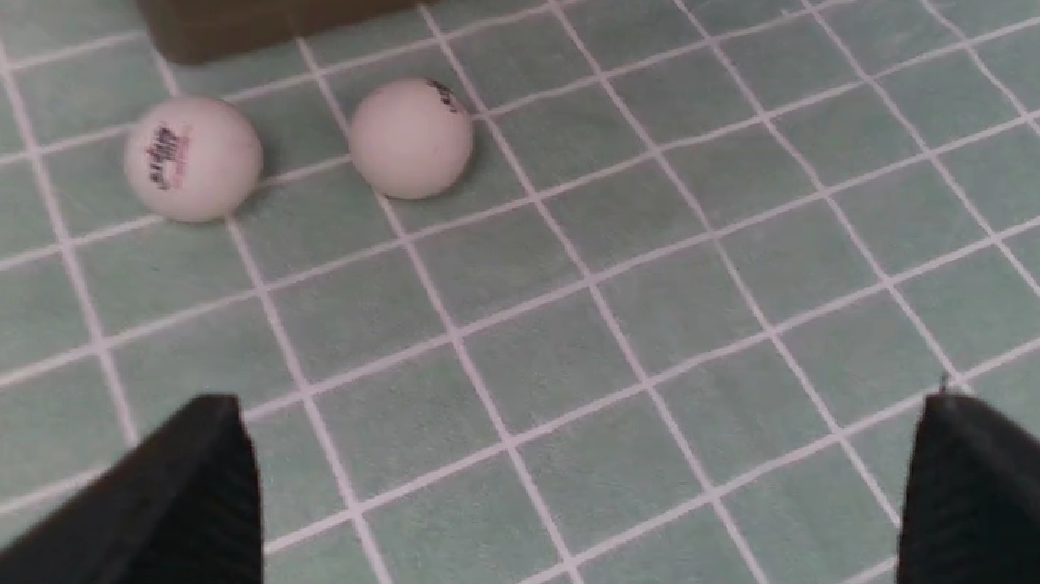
Moving the white table tennis ball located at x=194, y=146 which way, right or left, would make it less off-centre in the picture? Right
For a grab at the centre of this view, which way would the grab be too far relative to the white table tennis ball, right or left? Right
